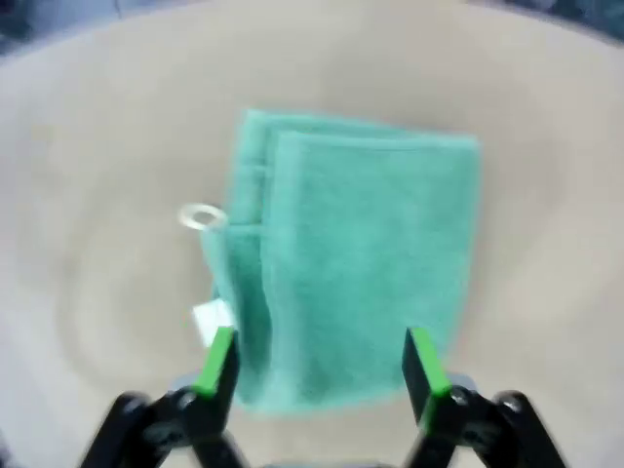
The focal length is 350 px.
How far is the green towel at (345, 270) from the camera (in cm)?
26.5
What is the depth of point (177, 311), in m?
0.282
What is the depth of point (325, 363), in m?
0.258
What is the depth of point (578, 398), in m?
0.278
